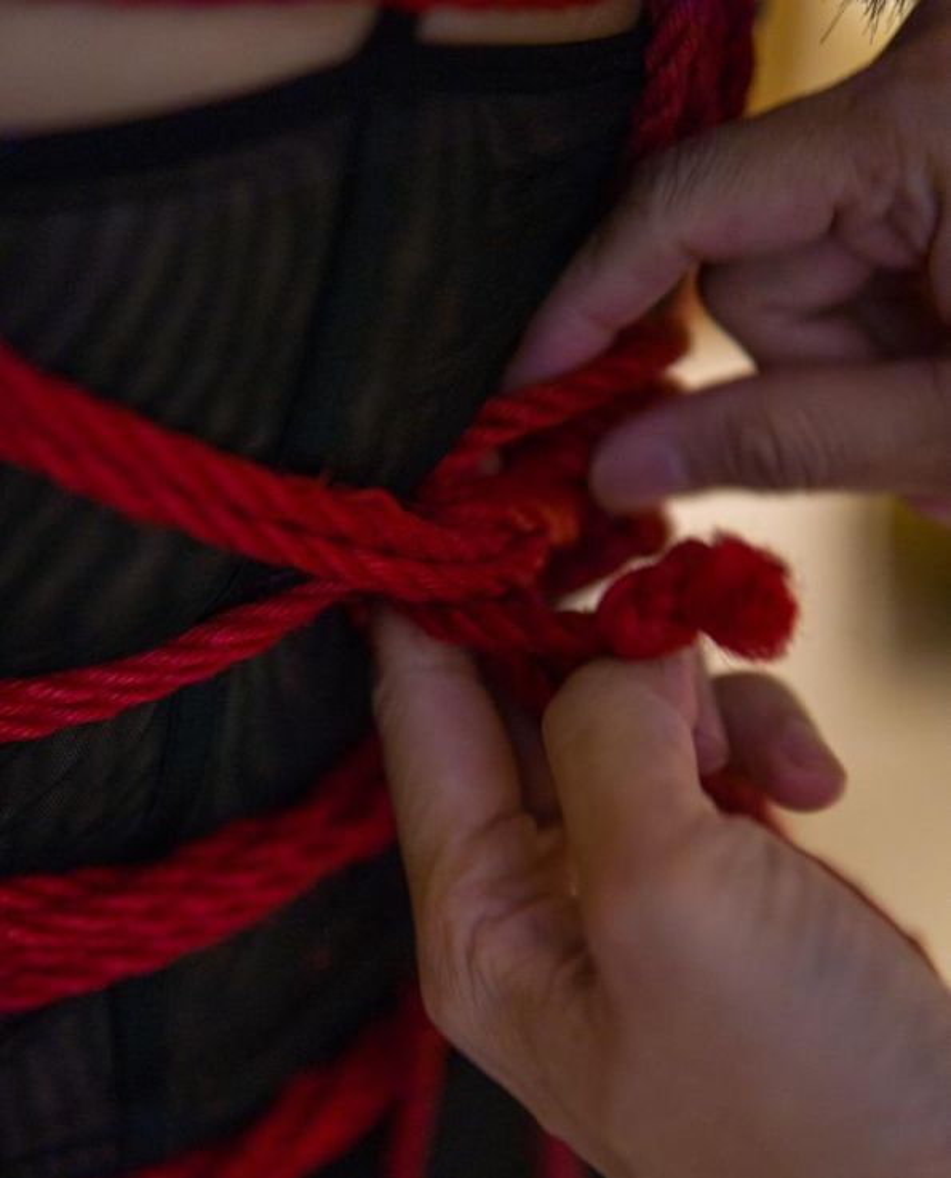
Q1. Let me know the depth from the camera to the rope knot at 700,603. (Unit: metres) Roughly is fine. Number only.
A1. 0.35

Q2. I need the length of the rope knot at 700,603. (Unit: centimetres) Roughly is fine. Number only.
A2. 3

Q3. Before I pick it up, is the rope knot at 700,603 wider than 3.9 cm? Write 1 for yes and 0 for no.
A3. 0

